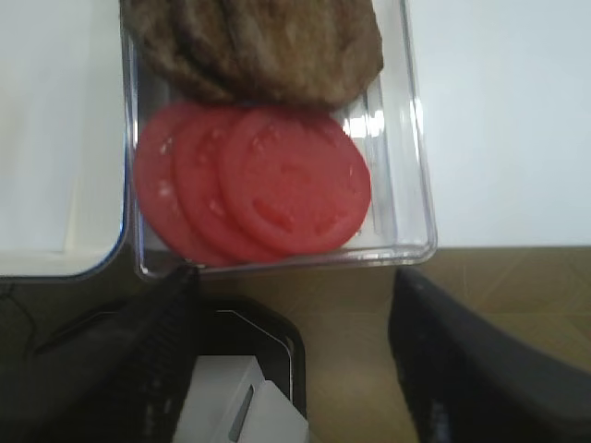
- 2000 millimetres: is the floor at x=342, y=351 farther than that from the camera?
- No.
- What's the distance from my viewpoint to the spot at pixel x=46, y=198?
- 248 millimetres.
- distance from the floor at x=342, y=351 to the spot at pixel x=492, y=91?
- 528 millimetres.
- What's the depth of the spot at pixel x=492, y=378 in this frame?
- 66 millimetres.
- Identify the one closer to the camera: the spot at pixel x=190, y=354 or the spot at pixel x=492, y=91.
- The spot at pixel x=190, y=354.
- Along the viewing direction, how far away is the spot at pixel x=420, y=126?
- 254 millimetres.
- distance the spot at pixel x=492, y=378 and the spot at pixel x=46, y=198
- 248 millimetres.
- what is distance of the spot at pixel x=464, y=169 to the camera
- 252 millimetres.
